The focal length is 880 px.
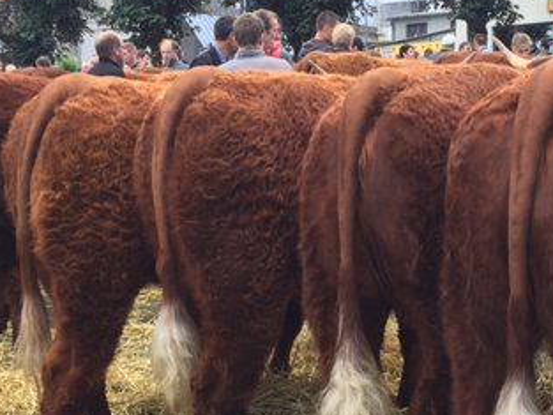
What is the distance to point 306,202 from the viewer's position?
9.77 ft

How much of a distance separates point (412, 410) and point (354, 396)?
0.31 m

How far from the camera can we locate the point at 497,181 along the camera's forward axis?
244cm

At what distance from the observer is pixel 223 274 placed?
10.1ft

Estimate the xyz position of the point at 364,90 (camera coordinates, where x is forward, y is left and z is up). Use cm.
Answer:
(281, -28, 37)

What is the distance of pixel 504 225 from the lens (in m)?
2.42

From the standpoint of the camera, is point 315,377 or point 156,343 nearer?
point 156,343

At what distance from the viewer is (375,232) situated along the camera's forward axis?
2.79 meters

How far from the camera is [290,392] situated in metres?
4.64

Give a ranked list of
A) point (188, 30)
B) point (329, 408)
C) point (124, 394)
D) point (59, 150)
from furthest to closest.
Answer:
point (188, 30)
point (124, 394)
point (59, 150)
point (329, 408)

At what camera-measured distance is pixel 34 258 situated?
134 inches

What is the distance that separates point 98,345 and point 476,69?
1.69m

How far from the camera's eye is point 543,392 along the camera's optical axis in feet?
14.8

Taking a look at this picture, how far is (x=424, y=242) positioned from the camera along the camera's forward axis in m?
2.74

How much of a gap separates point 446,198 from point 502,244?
0.26m

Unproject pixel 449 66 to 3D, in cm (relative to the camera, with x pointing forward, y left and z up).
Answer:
(306, -59, 48)

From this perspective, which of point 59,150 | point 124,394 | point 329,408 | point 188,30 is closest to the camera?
point 329,408

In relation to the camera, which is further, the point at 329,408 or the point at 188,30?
the point at 188,30

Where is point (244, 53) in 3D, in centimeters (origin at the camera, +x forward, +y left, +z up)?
(514, 18, 88)

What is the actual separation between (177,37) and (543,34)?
1521 centimetres

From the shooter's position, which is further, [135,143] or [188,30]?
[188,30]

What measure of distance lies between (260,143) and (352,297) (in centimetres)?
66

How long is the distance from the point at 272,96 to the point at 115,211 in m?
0.72
